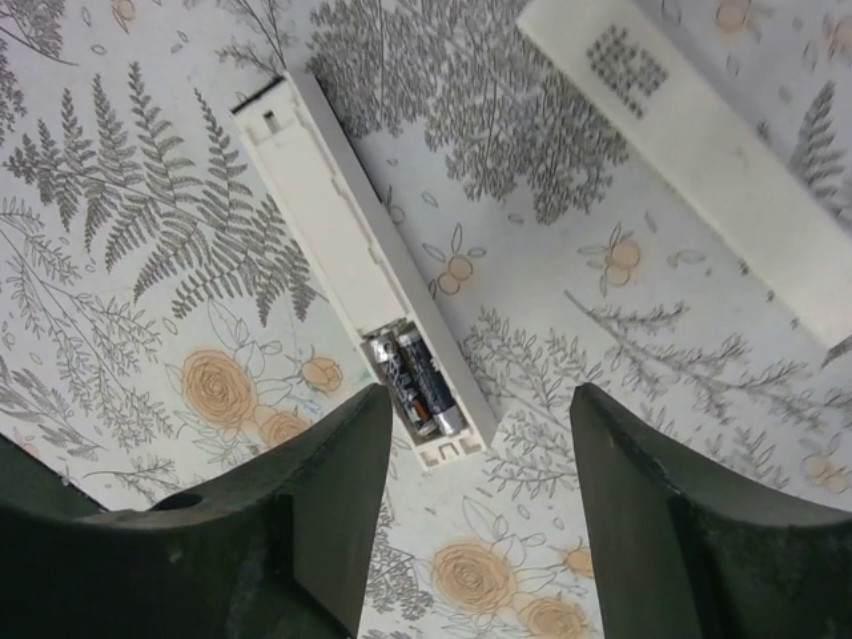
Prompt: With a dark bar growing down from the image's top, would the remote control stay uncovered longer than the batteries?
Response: no

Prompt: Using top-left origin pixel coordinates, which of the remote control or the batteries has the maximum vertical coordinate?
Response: the batteries

